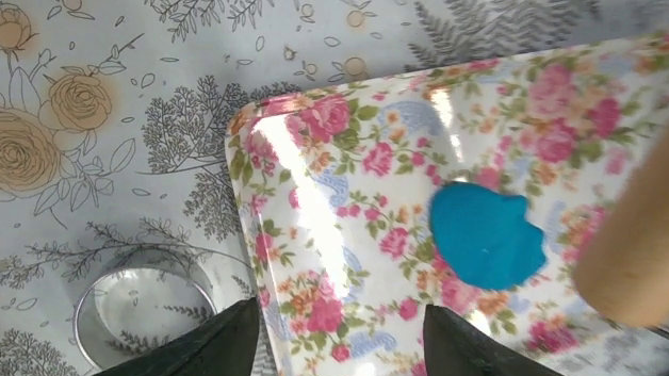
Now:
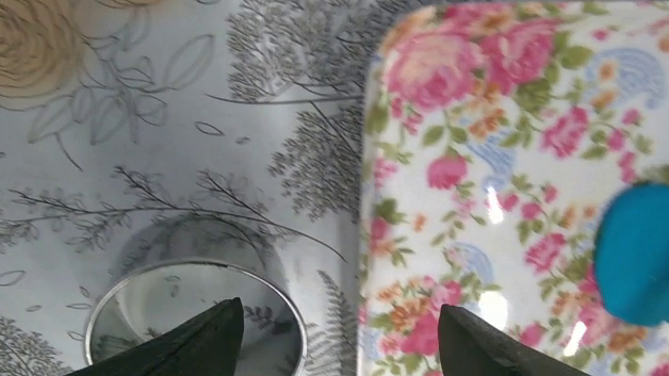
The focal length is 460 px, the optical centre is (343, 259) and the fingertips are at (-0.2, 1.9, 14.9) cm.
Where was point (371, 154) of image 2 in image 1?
[240, 193]
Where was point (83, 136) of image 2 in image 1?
[66, 207]
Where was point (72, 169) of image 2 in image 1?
[61, 228]
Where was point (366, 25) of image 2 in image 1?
[225, 117]
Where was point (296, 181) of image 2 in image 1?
[203, 217]
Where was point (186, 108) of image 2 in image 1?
[125, 181]
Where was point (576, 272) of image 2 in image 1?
[425, 254]
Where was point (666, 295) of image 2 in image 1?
[502, 263]
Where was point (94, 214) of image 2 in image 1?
[77, 255]
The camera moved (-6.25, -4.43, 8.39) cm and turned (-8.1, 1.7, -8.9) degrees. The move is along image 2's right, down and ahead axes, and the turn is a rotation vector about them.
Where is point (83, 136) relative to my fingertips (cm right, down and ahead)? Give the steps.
In image 1: (66, 207)
Lens distortion: small
Without the rotation = (66, 207) rotated by (8.1, -1.7, 8.9) degrees = (55, 92)
Disparity in y = 92 - 136 = -44 px
Pixels from centre = 92 - 259 = -167 px
Depth = (focal length × move down - pixels from centre × move ahead) / disparity = (460 × (-4.43) - (-167) × 8.39) / (-44) = (-2037.8 - (-1401.13)) / (-44) = -636.67 / (-44) = 14.5 cm
Right of the camera = (x - centre x) × depth / focal length = (83 - 343) × 14.5 / 460 = -8.2 cm
Down from the camera = (y - centre y) × depth / focal length = (136 - 259) × 14.5 / 460 = -3.9 cm
Offset = (right, down, depth) - fingertips = (-8.2, -3.9, 14.5) - (-0.2, 1.9, 14.9) = (-8.0, -5.8, -0.4) cm
Would closing now pinch that exact spot? no
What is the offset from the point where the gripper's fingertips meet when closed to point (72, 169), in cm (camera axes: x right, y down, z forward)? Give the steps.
In image 1: (61, 228)
Lens distortion: small
Without the rotation = (61, 228) rotated by (8.1, -1.7, 8.9) degrees = (48, 114)
Disparity in y = 114 - 169 = -55 px
Pixels from centre = 114 - 259 = -145 px
Depth = (focal length × move down - pixels from centre × move ahead) / disparity = (460 × (-4.43) - (-145) × 8.39) / (-55) = (-2037.8 - (-1216.55)) / (-55) = -821.25 / (-55) = 14.9 cm
Right of the camera = (x - centre x) × depth / focal length = (72 - 343) × 14.9 / 460 = -8.8 cm
Down from the camera = (y - centre y) × depth / focal length = (169 - 259) × 14.9 / 460 = -2.9 cm
Offset = (right, down, depth) - fingertips = (-8.8, -2.9, 14.9) - (-0.2, 1.9, 14.9) = (-8.6, -4.8, 0.0) cm
Would closing now pinch that exact spot? no
